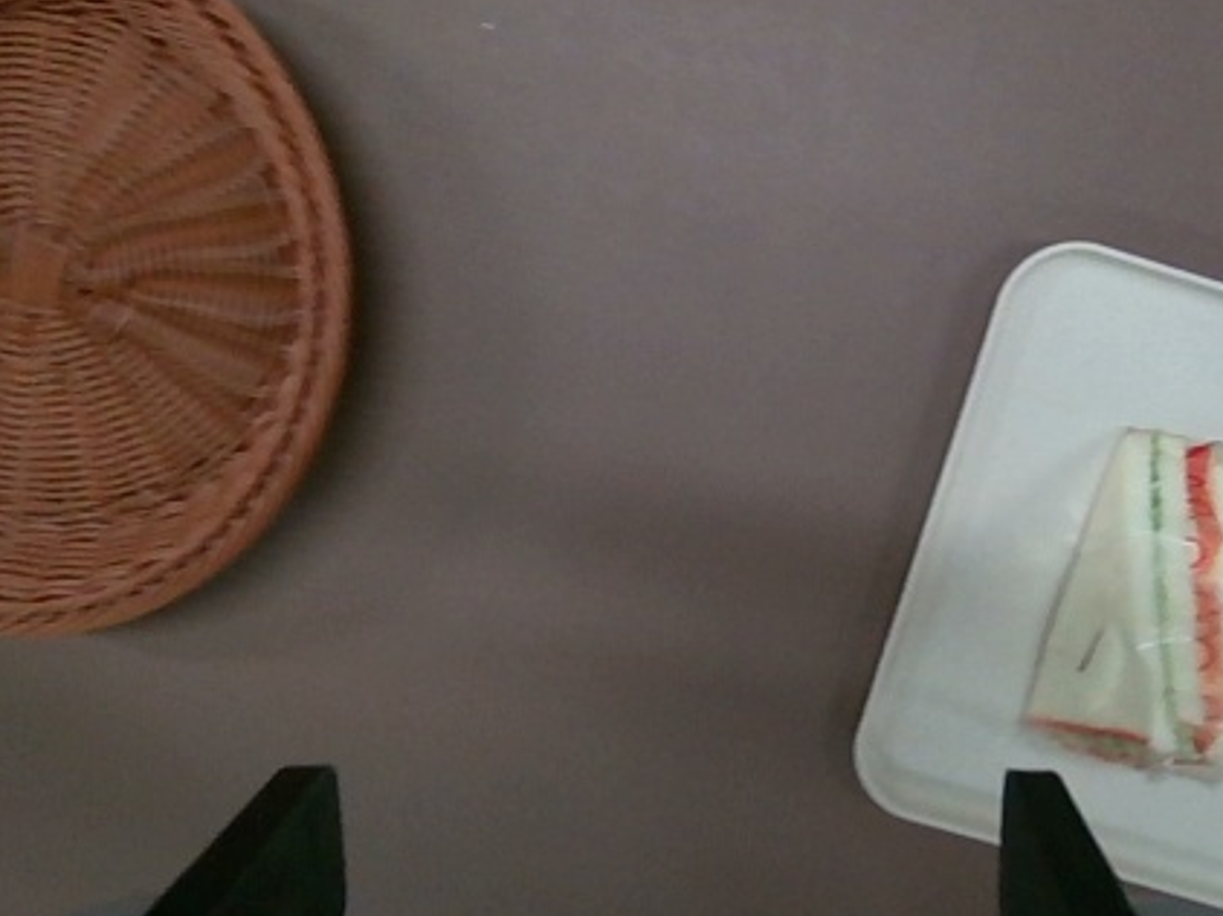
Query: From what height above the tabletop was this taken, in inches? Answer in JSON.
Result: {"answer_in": 19.2}
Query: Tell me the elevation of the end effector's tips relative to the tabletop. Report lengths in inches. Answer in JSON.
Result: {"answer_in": 13.0}
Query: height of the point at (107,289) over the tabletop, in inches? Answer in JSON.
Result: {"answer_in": 0.6}
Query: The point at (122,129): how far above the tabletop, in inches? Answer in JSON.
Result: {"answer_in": 0.6}
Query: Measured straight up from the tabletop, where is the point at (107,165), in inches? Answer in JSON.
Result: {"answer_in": 0.6}
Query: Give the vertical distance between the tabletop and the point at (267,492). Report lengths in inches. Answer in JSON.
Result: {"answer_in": 2.2}
